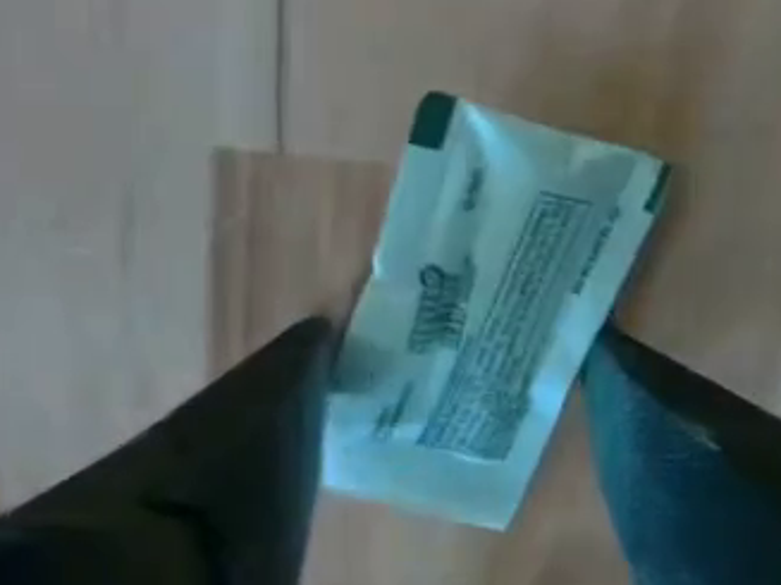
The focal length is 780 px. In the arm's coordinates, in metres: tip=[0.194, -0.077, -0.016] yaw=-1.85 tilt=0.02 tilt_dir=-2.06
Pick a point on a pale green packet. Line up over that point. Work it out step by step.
Pale green packet: pixel (524, 201)
Spot straight below the gripper: (466, 368)
Offset right in the picture ≈ 0.006 m
Offset up in the picture ≈ 0.027 m
Picture right, in the arm's axes = (cos(yaw), sin(yaw)) = (cos(-1.85), sin(-1.85)) = (-0.276, -0.961)
Picture up, in the arm's axes = (-sin(yaw), cos(yaw)) = (0.961, -0.276)
Move = offset right × picture right + offset up × picture up = 0.006 × (-0.276, -0.961) + 0.027 × (0.961, -0.276) = (0.024, -0.013) m
Goal = tip + move = (0.194, -0.077) + (0.024, -0.013) = (0.218, -0.090) m
Length of the move = √(0.024² + (-0.013)²) = 0.027 m
Lined up before moving (within 0.02 m)? 0.027 ≥ 0.02, so no
